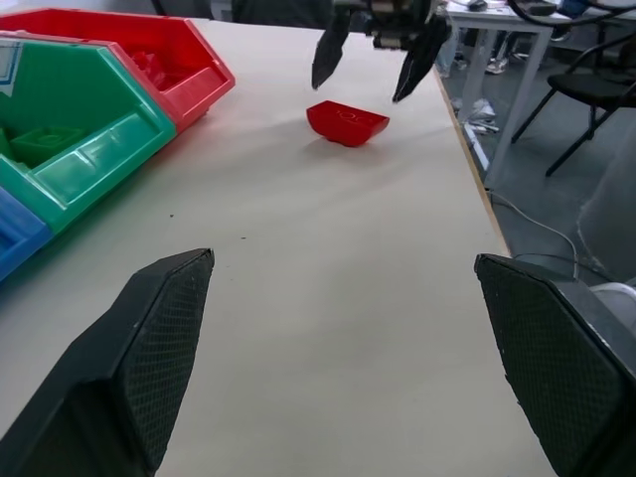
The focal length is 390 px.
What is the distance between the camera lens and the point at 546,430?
7.1 cm

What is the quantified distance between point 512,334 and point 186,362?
7.0cm

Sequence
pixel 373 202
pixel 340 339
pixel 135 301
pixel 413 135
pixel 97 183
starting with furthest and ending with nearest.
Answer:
pixel 413 135, pixel 373 202, pixel 97 183, pixel 340 339, pixel 135 301

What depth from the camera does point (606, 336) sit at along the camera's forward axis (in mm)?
61

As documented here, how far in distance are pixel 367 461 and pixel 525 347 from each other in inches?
2.91

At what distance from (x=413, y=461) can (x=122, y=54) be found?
285mm

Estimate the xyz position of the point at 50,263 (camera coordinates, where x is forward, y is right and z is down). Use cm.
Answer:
(19.8, -13.6, 1.3)

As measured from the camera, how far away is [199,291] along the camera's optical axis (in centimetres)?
9.1

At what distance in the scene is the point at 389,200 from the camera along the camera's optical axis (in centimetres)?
26.1

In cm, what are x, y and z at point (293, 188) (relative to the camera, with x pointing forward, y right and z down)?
(26.8, -1.6, -3.4)

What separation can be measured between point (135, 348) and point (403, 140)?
0.316 metres

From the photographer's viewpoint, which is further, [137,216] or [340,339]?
[137,216]

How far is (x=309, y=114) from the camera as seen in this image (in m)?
0.333

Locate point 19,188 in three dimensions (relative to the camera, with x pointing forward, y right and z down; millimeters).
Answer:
(171, -131, -22)

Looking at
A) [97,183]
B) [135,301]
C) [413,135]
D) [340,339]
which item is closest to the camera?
[135,301]

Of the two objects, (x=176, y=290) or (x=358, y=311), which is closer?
(x=176, y=290)

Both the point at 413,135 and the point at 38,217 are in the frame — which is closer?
the point at 38,217

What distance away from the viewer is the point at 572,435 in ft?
0.212

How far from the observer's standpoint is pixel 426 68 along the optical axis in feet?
1.098

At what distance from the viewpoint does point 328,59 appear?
0.355 metres

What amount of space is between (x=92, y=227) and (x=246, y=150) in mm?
131

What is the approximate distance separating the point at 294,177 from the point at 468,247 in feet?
0.419

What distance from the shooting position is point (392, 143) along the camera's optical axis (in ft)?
1.097
